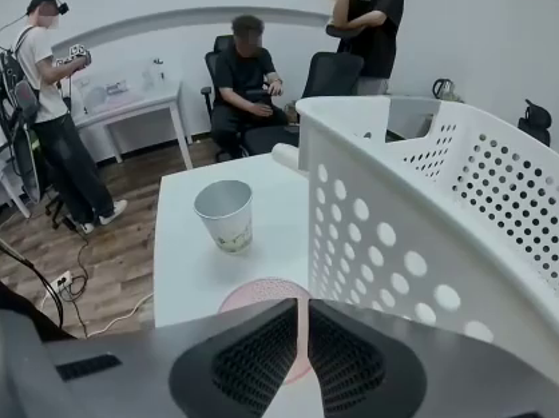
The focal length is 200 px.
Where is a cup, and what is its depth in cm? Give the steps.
Pixel: (222, 203)
Edge pixels: (223, 180), (223, 250)
Apparent size = 250 - 180 = 70 px
Physical size ≈ 9.7 cm
Depth = focal length * physical size / apparent size = 200 * 9.7 / 70 = 27.7 cm
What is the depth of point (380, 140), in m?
0.16
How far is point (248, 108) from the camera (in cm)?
136.3
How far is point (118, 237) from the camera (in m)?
1.17
